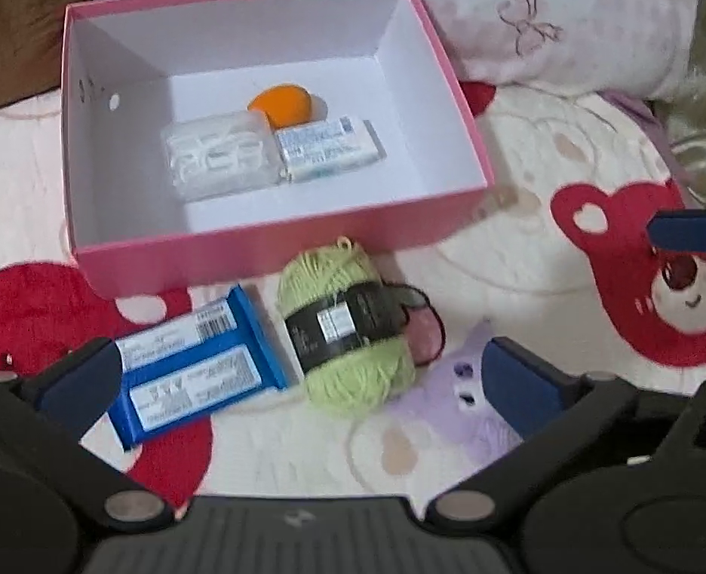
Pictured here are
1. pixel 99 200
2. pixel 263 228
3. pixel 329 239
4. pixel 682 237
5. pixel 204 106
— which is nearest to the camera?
pixel 682 237

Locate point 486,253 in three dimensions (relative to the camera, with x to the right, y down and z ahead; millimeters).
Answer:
(115, -27, 479)

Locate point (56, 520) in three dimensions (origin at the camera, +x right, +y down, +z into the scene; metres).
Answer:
(-0.032, 0.028, 0.054)

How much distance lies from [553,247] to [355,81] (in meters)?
0.242

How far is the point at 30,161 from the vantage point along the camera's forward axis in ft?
1.352

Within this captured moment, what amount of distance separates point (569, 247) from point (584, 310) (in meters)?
0.060

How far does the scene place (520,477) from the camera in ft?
0.227

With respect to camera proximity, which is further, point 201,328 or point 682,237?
point 201,328

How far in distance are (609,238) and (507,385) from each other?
43.8 centimetres

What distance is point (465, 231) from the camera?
483mm

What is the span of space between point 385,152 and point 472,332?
0.578 feet

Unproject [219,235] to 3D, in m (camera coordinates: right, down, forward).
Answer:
(-0.080, -0.030, 0.330)

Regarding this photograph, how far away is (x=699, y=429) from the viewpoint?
0.074 metres

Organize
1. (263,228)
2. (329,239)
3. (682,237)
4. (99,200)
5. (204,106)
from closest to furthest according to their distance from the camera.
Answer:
(682,237), (263,228), (329,239), (99,200), (204,106)

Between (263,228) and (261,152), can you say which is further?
(261,152)

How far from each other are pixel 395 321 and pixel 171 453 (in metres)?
0.184

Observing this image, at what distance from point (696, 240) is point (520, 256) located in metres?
0.297

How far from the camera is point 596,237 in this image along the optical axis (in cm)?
50.4

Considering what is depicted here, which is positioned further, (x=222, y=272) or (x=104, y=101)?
(x=104, y=101)

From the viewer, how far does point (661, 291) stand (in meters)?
0.499

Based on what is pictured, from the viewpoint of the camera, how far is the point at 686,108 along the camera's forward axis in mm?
839

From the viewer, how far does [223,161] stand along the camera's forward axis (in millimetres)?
427

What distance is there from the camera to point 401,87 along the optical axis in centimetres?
48.4
